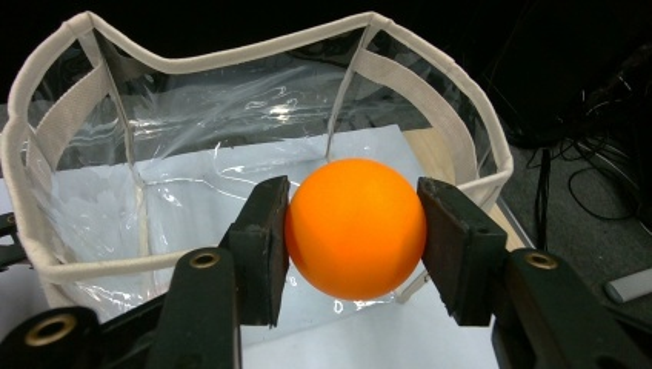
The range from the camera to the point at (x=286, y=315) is 326 millimetres.
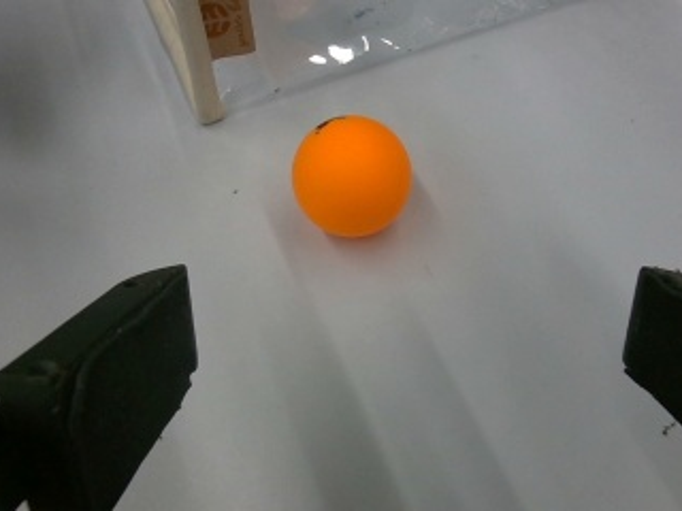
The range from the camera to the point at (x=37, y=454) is 59 millimetres.
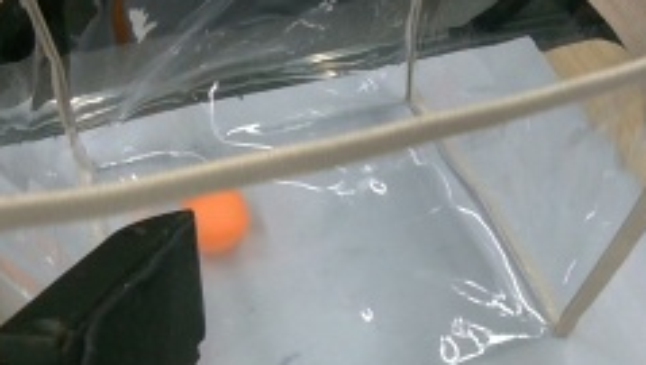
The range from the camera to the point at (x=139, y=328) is 76 millimetres.
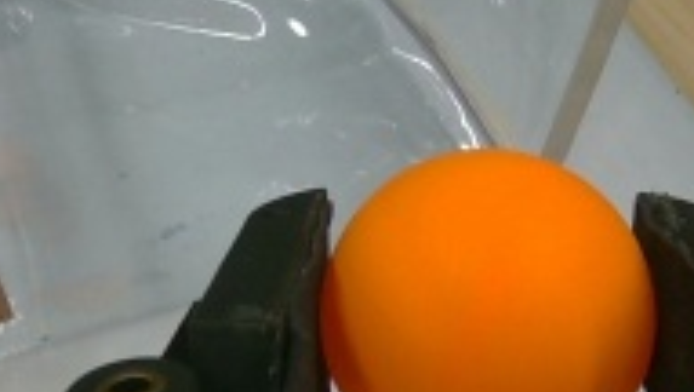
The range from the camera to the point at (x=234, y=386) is 75 millimetres.
